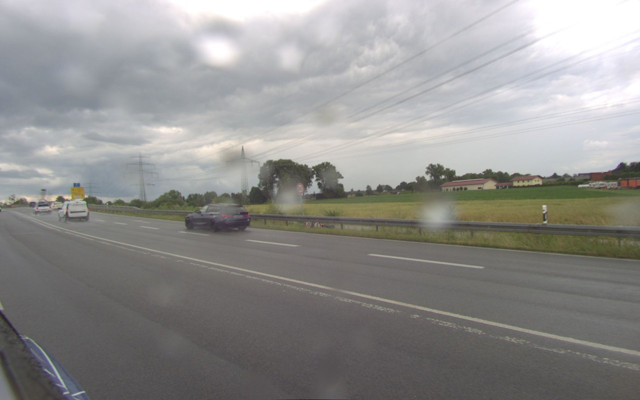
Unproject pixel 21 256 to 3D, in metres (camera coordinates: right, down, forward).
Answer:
(-8.78, 1.67, 9.94)

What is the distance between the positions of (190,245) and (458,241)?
953 cm

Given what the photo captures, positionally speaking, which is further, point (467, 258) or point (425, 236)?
point (425, 236)

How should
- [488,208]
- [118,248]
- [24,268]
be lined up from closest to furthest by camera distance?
1. [24,268]
2. [118,248]
3. [488,208]

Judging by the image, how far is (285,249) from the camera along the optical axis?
10.9 meters

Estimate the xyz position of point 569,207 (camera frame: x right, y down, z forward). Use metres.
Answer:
(24.75, 0.82, 32.41)

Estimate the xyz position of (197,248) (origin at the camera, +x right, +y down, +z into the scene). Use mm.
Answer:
(-4026, 1646, 11431)

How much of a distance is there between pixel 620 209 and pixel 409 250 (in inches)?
1171

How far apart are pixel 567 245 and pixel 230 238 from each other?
11980 mm

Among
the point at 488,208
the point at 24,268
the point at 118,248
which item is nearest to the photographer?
the point at 24,268

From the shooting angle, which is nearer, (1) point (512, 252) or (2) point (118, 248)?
(1) point (512, 252)

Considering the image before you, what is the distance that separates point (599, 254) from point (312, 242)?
8.40m

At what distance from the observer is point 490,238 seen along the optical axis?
37.9ft

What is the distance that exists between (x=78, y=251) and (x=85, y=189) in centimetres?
7725

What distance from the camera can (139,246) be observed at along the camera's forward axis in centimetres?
1199

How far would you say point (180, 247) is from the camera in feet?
37.9

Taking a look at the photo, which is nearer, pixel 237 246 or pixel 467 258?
pixel 467 258

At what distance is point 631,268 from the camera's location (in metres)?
7.12

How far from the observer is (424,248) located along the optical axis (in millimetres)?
10461

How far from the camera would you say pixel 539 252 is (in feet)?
31.7

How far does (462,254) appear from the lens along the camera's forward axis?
8.84 metres

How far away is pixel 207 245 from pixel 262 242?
81.7 inches

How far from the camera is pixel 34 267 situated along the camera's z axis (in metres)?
8.14
